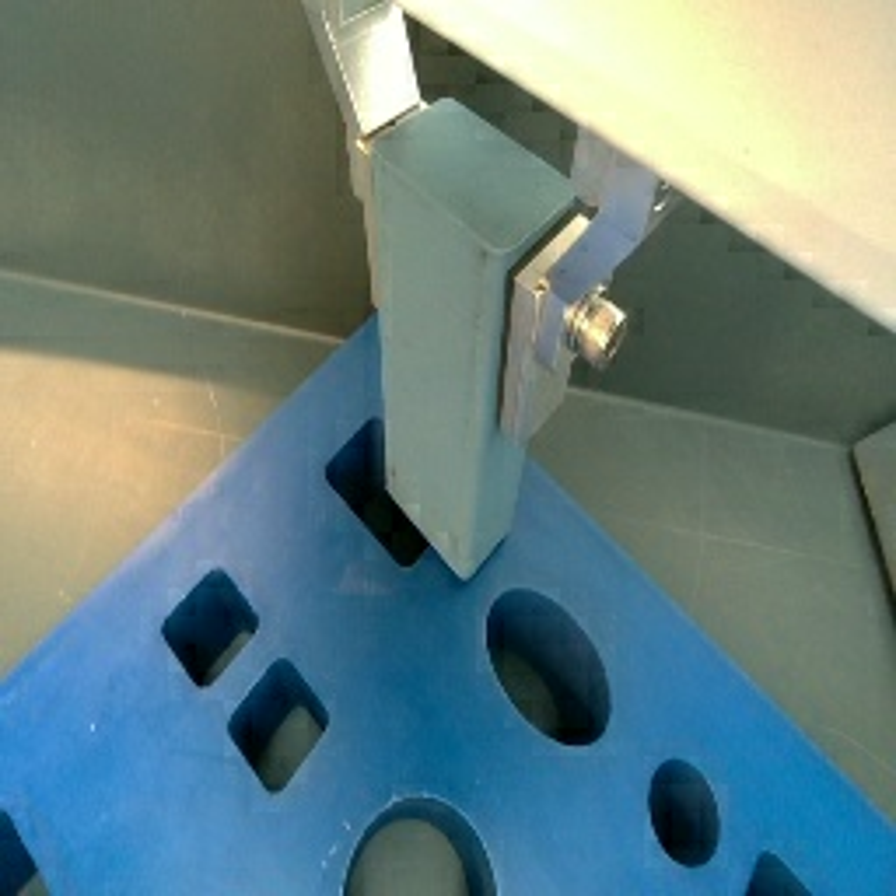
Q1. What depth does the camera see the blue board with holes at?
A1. Roughly 0.178 m from the viewpoint.

